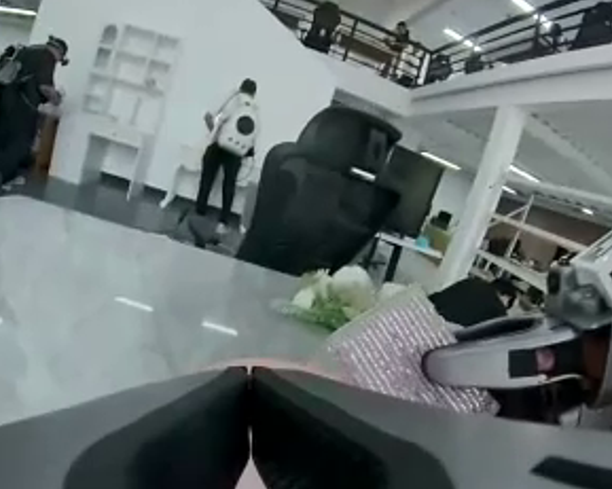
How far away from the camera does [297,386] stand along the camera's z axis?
100 millimetres

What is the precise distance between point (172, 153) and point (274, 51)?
5.532 feet

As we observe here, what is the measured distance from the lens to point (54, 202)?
87.38 inches

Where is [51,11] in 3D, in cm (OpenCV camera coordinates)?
(-287.0, -271.4, 239.7)

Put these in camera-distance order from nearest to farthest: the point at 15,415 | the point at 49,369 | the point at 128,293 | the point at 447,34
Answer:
the point at 15,415 < the point at 49,369 < the point at 128,293 < the point at 447,34

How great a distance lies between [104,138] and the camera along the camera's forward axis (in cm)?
298.7

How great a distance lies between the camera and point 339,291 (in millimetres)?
562

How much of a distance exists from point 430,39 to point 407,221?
493.7cm

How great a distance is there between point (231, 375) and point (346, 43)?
562.1cm

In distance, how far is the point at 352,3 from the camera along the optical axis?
4.693m

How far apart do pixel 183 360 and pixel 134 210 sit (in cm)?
292.6

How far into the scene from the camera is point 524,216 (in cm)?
333.6

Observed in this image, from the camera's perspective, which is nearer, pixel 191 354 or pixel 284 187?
pixel 191 354

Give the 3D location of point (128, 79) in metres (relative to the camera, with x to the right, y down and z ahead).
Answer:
(-1.954, -1.857, 2.927)

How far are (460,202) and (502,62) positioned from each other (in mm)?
2276

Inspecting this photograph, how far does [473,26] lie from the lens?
4438mm

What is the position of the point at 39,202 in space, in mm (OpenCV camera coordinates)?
(-576, -82, 543)

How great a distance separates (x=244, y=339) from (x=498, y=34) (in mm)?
5429

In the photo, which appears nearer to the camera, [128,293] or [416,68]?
[128,293]

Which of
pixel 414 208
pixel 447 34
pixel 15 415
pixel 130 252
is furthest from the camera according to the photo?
pixel 447 34

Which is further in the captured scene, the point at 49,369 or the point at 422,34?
the point at 422,34

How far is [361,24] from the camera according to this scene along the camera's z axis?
15.412 feet

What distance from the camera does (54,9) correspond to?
2.397 meters
